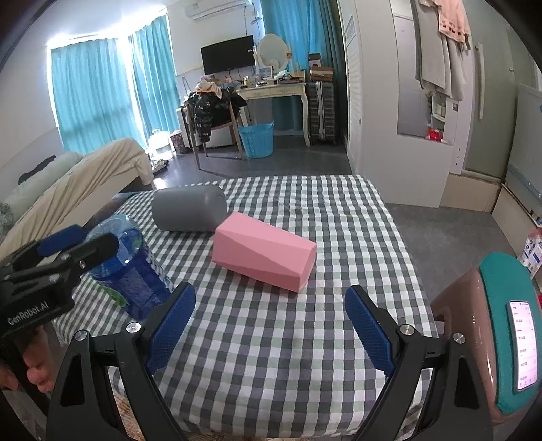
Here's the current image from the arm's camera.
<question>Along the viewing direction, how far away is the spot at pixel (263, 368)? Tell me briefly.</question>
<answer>From where the picture was taken, the spot at pixel (263, 368) is about 151 mm away.</answer>
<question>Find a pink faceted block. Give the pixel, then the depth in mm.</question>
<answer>(266, 261), 191 mm</answer>
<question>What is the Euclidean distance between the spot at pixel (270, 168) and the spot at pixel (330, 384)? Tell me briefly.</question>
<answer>Straight-line distance, the spot at pixel (270, 168) to the spot at pixel (330, 384): 1775 mm.</answer>
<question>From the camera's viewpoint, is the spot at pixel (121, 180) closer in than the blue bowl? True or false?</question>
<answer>I don't see any blue bowl in this image.</answer>
